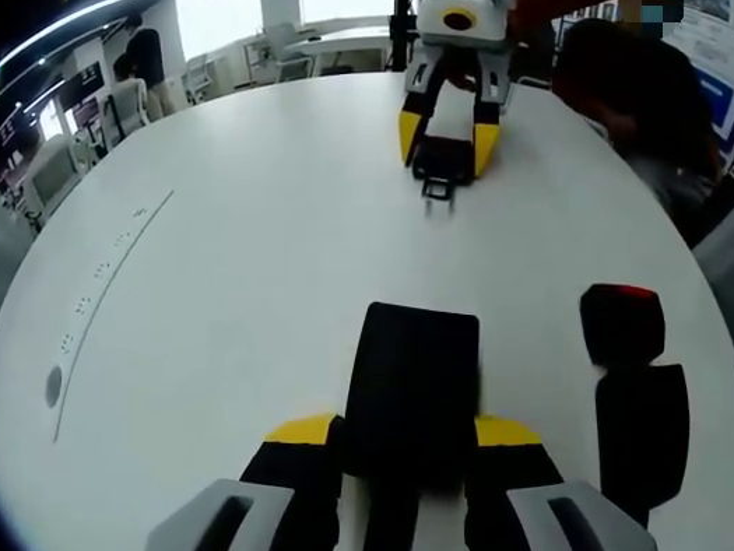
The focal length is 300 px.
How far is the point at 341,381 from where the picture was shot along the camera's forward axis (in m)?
0.139

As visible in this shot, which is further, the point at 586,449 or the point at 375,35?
the point at 375,35

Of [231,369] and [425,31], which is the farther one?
[425,31]

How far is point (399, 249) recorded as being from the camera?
18.9 centimetres

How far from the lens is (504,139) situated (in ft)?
0.933

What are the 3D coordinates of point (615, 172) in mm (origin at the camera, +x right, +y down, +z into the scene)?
(291, -125, 241)

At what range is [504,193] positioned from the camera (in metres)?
0.219

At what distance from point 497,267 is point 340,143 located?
21.6 cm

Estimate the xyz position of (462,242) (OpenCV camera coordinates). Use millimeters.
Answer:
(63, -22, 188)

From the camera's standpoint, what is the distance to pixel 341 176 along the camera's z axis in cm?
25.0

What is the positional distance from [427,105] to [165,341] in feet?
0.910

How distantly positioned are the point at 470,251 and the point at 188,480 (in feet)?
0.720

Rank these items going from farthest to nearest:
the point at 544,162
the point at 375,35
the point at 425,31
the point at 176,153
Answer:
1. the point at 375,35
2. the point at 176,153
3. the point at 544,162
4. the point at 425,31

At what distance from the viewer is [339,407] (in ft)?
0.427

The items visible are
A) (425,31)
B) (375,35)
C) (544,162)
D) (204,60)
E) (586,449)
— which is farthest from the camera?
(204,60)

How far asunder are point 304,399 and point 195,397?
0.223ft

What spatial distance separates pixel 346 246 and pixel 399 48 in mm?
846

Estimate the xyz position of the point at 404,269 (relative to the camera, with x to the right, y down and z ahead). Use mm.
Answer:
(23, -4, 178)

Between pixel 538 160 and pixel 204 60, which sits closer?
pixel 538 160

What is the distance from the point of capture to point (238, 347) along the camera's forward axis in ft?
0.509

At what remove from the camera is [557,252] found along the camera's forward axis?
175 mm

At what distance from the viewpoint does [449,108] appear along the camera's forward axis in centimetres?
35.2

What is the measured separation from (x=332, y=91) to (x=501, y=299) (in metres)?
0.464
